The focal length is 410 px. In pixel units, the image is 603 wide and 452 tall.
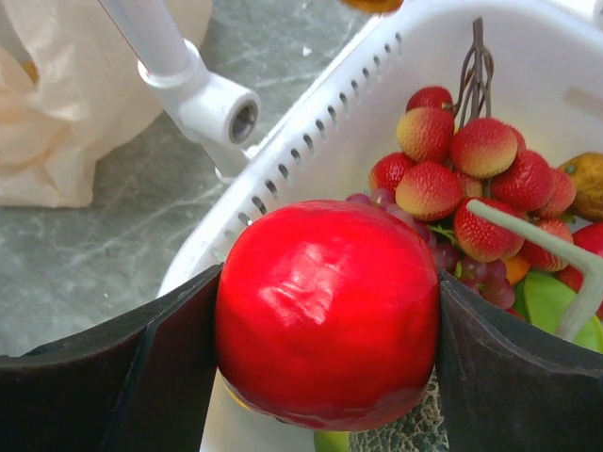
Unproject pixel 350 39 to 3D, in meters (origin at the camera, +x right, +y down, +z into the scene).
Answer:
(0.054, -0.208, 0.448)

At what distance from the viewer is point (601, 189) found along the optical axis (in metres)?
0.276

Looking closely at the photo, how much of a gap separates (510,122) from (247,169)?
0.734ft

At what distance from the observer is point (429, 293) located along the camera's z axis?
120 millimetres

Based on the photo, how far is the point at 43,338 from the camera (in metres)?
0.367

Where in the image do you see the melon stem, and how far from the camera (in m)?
(596, 276), 0.141 m

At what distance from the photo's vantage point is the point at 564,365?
0.186ft

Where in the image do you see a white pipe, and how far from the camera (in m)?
(169, 58), 0.215 m

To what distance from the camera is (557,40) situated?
257mm

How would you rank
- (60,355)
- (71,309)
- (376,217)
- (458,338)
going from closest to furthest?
(60,355), (458,338), (376,217), (71,309)

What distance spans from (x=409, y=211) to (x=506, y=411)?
0.177 m

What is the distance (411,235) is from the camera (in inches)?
5.17

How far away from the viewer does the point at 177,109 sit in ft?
0.794

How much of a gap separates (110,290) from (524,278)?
345 mm

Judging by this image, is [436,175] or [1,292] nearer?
[436,175]

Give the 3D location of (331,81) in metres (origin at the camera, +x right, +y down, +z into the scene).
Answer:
(0.018, -0.088, 0.246)

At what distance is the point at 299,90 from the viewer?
430 mm

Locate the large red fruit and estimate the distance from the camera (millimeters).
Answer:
(328, 312), 112 millimeters

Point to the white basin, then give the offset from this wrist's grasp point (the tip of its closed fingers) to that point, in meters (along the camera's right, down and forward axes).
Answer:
[539, 56], offset (0.158, -0.138, 0.121)

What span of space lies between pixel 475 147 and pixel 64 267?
1.184 ft

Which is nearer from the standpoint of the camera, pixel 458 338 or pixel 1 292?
pixel 458 338
